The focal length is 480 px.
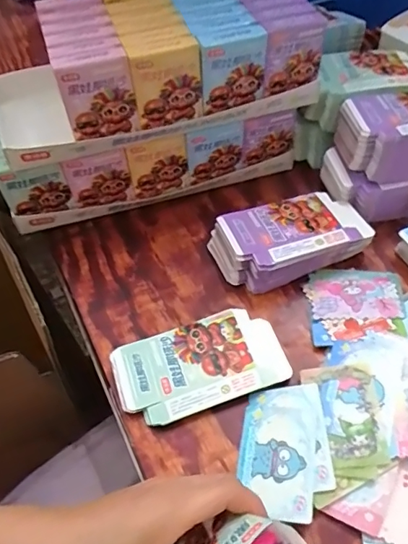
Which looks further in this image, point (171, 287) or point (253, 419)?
point (171, 287)

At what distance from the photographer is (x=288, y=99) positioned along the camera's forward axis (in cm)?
50.4

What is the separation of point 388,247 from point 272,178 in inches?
6.59

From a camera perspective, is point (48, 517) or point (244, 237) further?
point (244, 237)

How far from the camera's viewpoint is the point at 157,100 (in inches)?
18.12

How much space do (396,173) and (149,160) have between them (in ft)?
0.87

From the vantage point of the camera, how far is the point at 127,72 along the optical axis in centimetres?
43.2

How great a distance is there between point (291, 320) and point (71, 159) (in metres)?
0.27

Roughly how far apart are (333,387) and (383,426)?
52 millimetres

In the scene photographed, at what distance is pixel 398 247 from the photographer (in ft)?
1.67

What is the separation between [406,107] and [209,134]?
8.47 inches

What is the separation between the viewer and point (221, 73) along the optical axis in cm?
45.8

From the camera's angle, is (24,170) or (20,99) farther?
(20,99)

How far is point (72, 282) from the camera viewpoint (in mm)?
518

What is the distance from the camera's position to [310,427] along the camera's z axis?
39.9 cm

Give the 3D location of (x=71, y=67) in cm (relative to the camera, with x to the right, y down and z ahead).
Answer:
(-11.3, -17.5, 41.3)

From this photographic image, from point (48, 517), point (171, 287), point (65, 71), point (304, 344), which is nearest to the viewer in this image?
point (48, 517)

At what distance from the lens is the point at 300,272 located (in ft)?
1.64

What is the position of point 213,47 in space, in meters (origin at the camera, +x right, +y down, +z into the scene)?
(0.009, -0.205, 0.433)

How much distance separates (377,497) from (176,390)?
18.4 centimetres

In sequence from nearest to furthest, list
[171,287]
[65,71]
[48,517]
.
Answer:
[48,517] < [65,71] < [171,287]

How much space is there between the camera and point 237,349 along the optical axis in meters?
0.44

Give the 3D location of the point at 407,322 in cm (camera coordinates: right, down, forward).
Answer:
(19.5, 4.9, 44.5)
